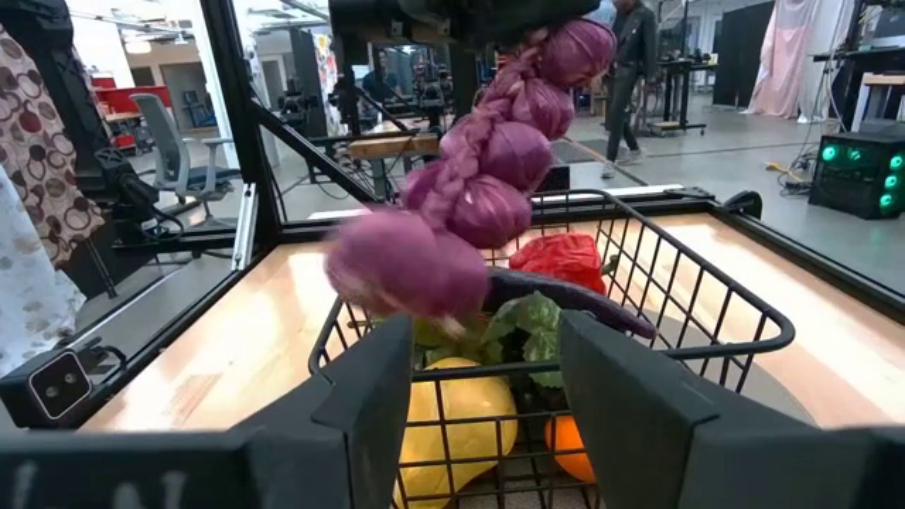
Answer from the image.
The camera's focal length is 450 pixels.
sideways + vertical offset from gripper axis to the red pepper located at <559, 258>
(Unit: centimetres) 8.0 cm right; 7.9 cm down
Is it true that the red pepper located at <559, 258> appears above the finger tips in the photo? yes
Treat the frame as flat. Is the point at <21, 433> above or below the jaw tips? below
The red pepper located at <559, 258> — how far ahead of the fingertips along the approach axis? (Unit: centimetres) 25.5 cm
